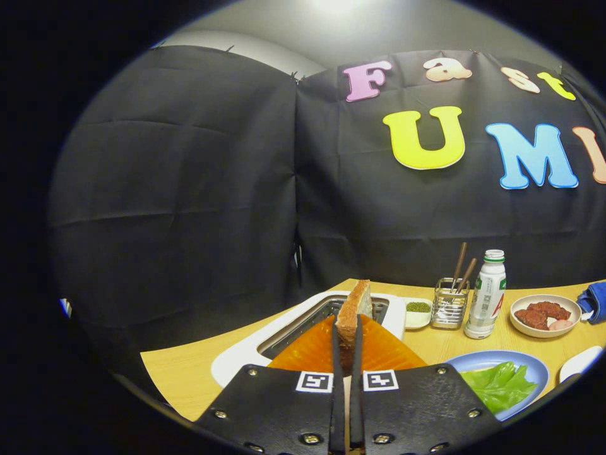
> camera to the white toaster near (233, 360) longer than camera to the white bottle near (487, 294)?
nope
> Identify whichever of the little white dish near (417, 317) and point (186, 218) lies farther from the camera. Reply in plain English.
Checking the little white dish near (417, 317) against point (186, 218), the farther from the camera turns out to be point (186, 218).
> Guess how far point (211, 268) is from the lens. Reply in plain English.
Along the camera's viewing axis, point (211, 268) is 63.8 centimeters out.
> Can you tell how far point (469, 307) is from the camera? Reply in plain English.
The z-distance from the camera to point (469, 307) is 34.6 centimeters.
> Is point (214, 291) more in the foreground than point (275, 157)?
yep
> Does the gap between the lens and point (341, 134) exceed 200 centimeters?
nope
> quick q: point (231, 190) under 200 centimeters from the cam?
yep
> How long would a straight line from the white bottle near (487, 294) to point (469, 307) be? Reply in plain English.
Point (469, 307) lies at a distance from the white bottle near (487, 294) of about 20.4 centimeters.
